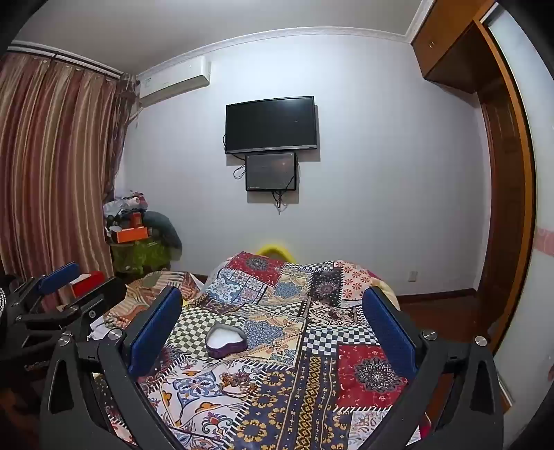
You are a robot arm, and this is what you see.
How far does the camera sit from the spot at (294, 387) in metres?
0.31

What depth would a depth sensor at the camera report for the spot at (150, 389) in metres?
0.28

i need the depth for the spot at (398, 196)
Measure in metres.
1.45

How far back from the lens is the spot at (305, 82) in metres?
1.45

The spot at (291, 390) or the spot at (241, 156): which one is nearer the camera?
spot at (291, 390)

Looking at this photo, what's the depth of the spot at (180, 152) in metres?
1.79

